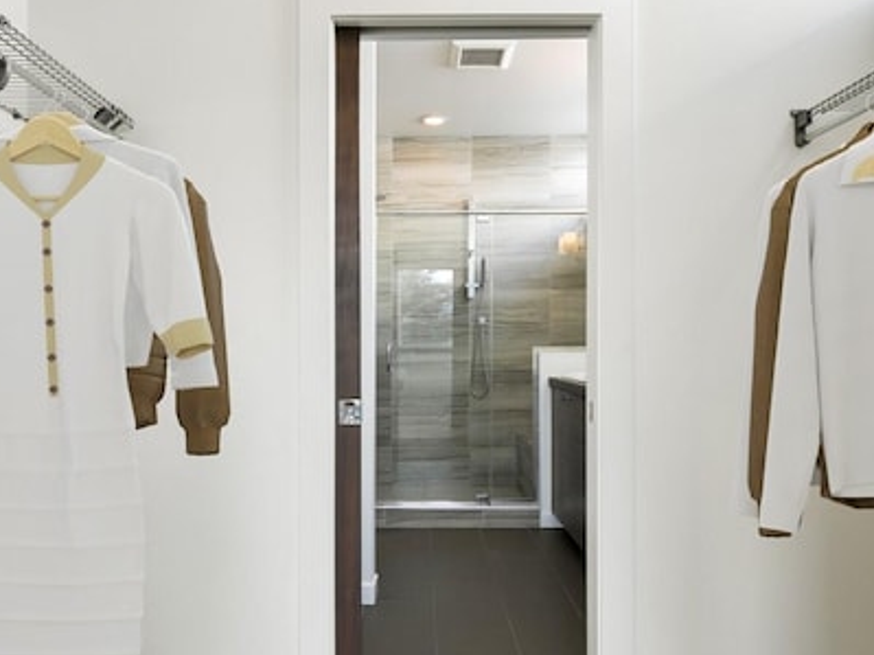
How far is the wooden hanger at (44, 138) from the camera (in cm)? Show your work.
Edges: (5, 148), (81, 141)
Physical span ≈ 14.4 cm
Apparent span = sqrt((81 - 5)^2 + (148 - 141)^2) = 76 px
Focal length ≈ 850 px
Distance from the camera = focal length * physical span / apparent span = 850 * 14.4 / 76 = 161.1 cm
